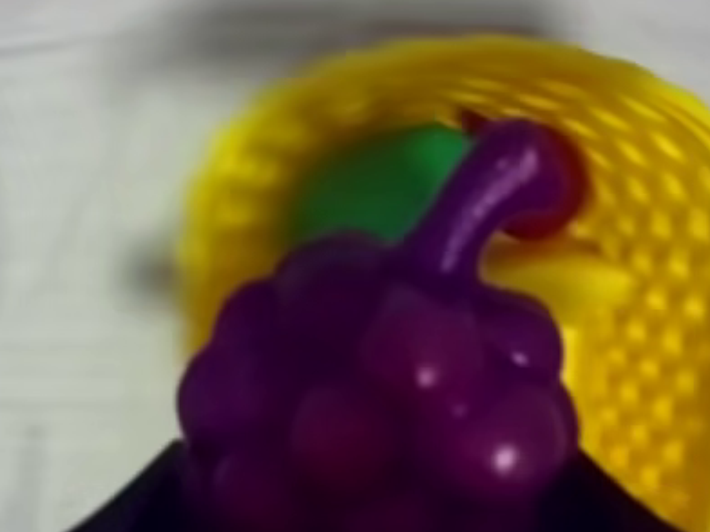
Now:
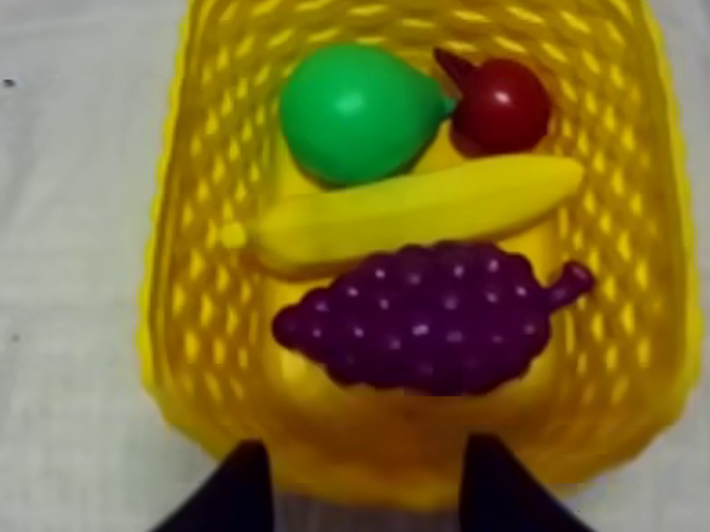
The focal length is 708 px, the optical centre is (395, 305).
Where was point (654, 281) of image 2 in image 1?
[688, 469]
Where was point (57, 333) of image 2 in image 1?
[77, 430]
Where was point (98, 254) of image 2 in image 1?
[105, 347]
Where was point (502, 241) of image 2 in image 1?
hidden
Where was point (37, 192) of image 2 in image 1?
[21, 273]
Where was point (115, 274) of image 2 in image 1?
[127, 370]
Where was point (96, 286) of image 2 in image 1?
[110, 383]
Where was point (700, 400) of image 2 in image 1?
hidden
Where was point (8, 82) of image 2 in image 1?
out of view
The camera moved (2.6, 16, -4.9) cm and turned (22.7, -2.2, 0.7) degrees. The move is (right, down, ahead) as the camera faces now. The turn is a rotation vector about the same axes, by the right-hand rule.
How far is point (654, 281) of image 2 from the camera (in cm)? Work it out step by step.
Same point in image 1: (688, 469)
Lens distortion: too large to triangulate
Estimated depth ≈ 24.8 cm
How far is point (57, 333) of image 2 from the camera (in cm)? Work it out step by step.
Same point in image 1: (77, 430)
Lens distortion: too large to triangulate
Estimated depth ≈ 31.1 cm
